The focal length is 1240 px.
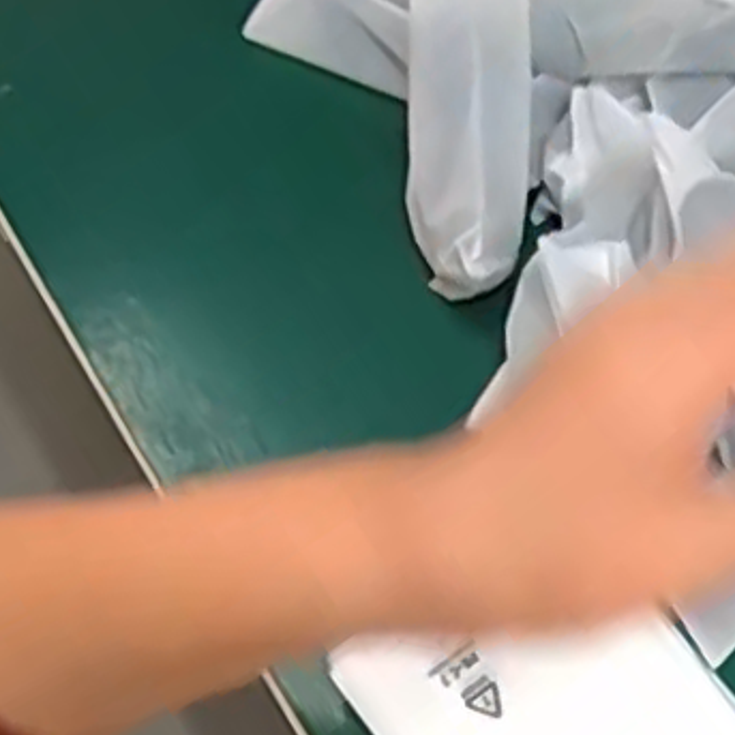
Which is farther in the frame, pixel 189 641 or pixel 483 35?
pixel 483 35

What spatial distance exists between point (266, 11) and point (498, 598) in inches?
14.47

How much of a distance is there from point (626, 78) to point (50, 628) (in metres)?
0.30

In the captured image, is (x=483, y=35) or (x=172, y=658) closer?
(x=172, y=658)

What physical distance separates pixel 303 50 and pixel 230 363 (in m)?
0.15

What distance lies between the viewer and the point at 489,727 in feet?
1.26

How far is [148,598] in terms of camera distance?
29.8 cm

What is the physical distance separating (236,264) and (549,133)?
0.18m

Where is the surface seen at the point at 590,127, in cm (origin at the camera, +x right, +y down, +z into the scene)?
(8.6, -9.2, 48.0)

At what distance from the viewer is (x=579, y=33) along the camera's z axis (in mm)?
474

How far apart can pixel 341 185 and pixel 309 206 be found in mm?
24

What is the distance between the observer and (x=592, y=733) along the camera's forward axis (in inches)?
15.05

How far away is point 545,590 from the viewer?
0.846 feet

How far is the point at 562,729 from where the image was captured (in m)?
0.38

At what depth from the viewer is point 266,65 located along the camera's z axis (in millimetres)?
564

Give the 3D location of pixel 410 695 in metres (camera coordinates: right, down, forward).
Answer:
(0.014, 0.104, 0.387)

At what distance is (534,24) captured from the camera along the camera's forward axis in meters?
0.48

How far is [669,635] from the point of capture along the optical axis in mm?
391

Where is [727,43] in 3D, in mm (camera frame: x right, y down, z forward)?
(129, -116, 445)

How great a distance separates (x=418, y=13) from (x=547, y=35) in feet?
0.17
